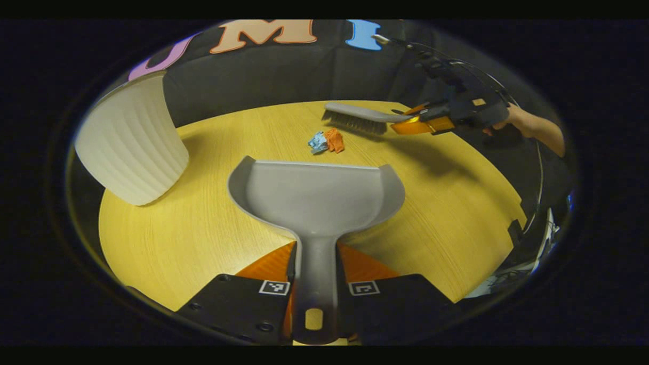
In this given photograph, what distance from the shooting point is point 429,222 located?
0.166 metres

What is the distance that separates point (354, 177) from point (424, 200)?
0.101 meters

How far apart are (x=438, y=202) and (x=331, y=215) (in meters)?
0.153

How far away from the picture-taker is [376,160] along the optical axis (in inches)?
9.73

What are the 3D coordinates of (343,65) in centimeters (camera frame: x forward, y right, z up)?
(40.8, 6.5, 42.0)

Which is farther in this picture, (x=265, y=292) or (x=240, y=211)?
(x=240, y=211)

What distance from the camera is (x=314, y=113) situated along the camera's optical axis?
14.74 inches

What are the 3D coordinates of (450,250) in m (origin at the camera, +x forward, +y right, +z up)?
(0.135, 0.143, -0.084)

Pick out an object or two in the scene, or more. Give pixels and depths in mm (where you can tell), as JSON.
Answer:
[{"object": "broom", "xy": [360, 115], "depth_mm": 234}, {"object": "orange crumpled scrap", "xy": [336, 141], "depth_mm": 241}, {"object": "white ribbed garbage bin", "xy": [128, 143]}, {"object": "grey dustpan", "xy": [315, 196], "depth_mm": 181}, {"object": "wooden table", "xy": [192, 235], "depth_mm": 130}]

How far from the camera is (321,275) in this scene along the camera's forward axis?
0.099 m

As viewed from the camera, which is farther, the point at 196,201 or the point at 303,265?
the point at 196,201

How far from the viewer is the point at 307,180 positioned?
0.195 m

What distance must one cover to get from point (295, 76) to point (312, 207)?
44.0cm

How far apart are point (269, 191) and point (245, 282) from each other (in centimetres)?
12.7

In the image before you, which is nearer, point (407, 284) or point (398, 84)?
point (407, 284)

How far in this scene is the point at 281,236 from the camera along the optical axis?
0.147 metres

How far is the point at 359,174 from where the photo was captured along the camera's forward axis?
8.22 inches

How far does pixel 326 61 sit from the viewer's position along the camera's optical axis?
37.8cm
